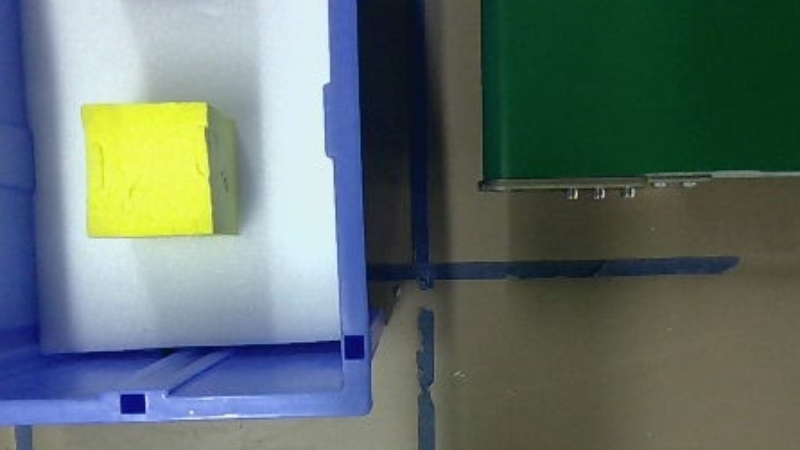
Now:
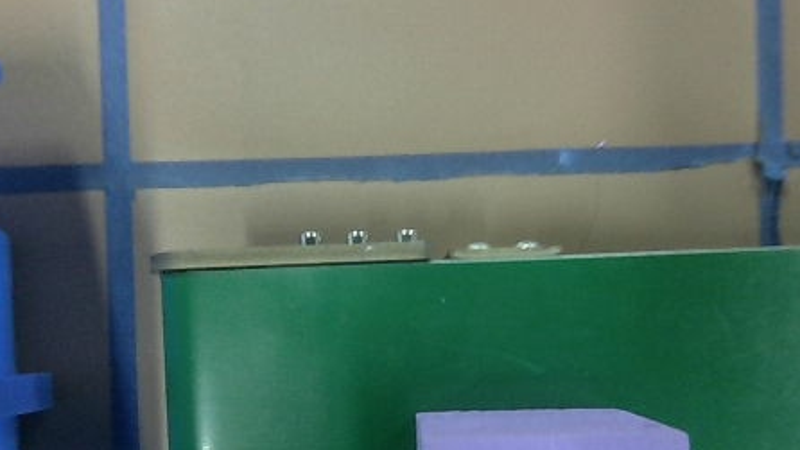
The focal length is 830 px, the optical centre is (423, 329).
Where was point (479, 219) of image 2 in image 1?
out of view
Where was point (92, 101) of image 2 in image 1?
out of view
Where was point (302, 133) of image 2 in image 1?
out of view
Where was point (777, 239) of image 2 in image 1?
out of view
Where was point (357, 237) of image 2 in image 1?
out of view
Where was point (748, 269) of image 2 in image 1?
out of view
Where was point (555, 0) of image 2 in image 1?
out of view
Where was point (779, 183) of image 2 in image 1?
out of view
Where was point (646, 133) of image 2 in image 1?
out of view
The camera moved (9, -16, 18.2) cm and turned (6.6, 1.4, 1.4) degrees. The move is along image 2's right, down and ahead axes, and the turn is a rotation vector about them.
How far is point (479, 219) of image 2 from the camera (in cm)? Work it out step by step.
Same point in image 1: out of view, so can't triangulate
Depth by eye: about 30.9 cm
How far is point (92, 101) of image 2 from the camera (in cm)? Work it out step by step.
Same point in image 1: out of view, so can't triangulate
Depth by eye: about 30.6 cm
